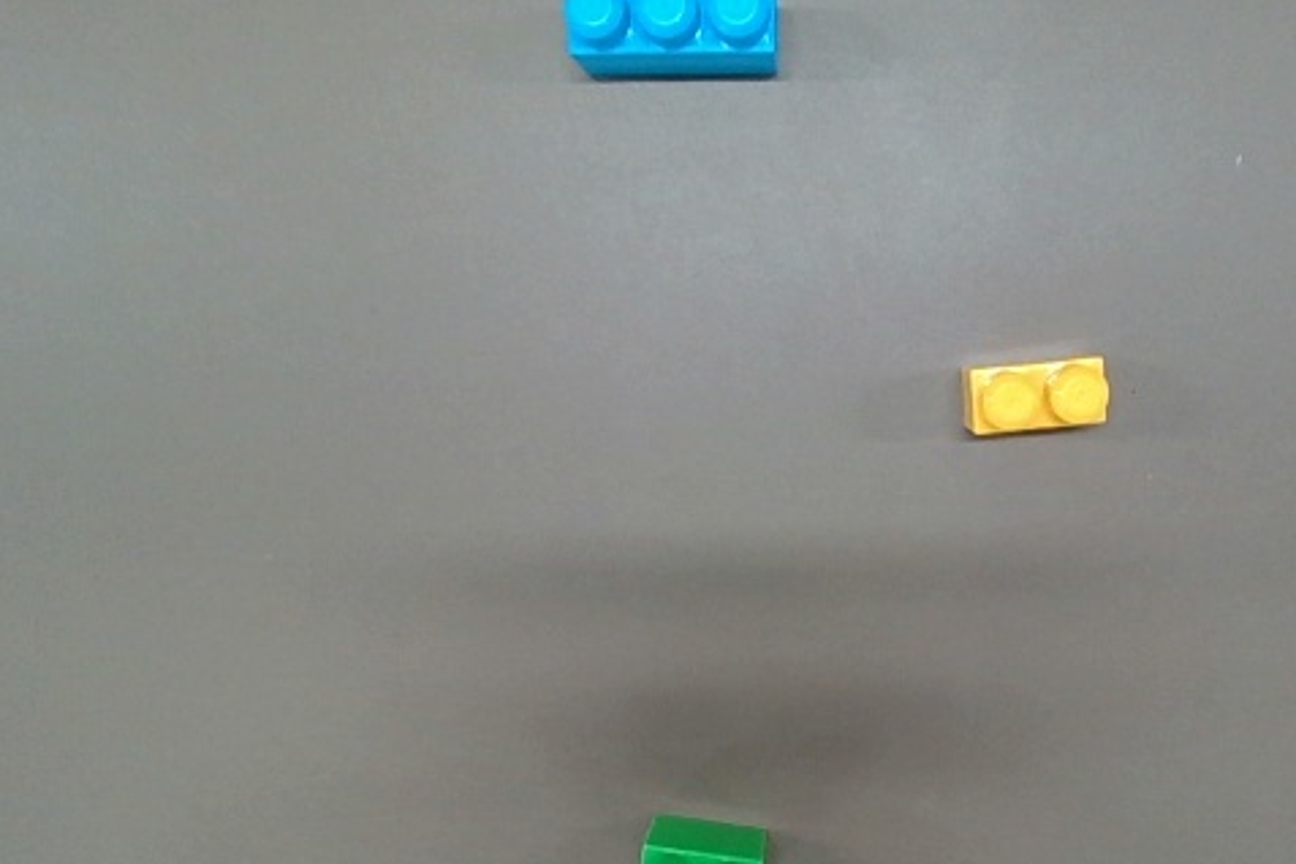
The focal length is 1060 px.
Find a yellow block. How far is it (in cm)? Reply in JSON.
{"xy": [1066, 392], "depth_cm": 48.0}
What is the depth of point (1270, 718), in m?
0.56
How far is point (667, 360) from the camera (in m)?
0.53
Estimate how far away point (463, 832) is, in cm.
58.5
